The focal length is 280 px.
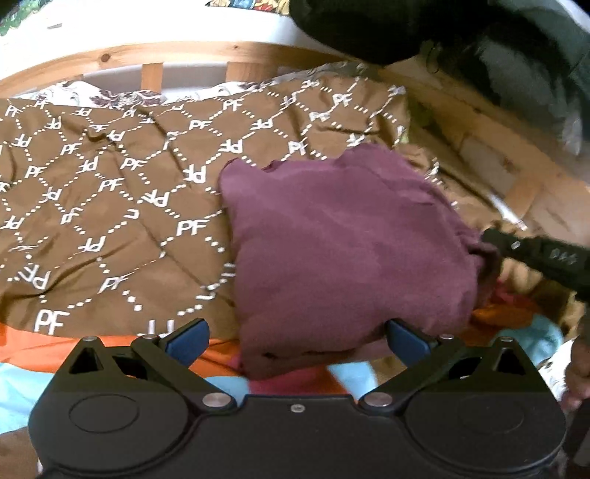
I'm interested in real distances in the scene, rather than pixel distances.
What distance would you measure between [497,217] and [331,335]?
360mm

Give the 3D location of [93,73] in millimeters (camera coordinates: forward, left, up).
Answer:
(362, 432, 380)

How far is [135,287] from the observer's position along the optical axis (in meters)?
0.208

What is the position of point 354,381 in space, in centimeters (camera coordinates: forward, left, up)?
(17.5, -3.9, -8.9)

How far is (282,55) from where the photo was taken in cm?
51.3

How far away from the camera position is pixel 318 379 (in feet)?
0.543

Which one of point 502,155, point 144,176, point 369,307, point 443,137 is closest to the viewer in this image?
point 369,307

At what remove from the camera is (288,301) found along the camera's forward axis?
0.153 metres

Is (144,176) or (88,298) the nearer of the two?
(88,298)

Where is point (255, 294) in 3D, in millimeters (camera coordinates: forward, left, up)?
(165, 26, -25)

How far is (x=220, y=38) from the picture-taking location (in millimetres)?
441

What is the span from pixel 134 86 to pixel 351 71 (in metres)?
0.466

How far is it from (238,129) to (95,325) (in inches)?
13.49

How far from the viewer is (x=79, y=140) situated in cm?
31.3

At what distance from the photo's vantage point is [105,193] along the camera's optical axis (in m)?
0.280

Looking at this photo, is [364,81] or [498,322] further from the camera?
[364,81]

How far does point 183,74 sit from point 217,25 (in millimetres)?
149

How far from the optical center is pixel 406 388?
0.205ft

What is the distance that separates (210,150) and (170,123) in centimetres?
9.1

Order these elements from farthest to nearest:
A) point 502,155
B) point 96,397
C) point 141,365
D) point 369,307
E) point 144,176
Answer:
point 502,155
point 144,176
point 369,307
point 141,365
point 96,397

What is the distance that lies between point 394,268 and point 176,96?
1.923ft

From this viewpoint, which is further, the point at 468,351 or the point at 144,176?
the point at 144,176

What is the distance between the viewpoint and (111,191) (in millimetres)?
284
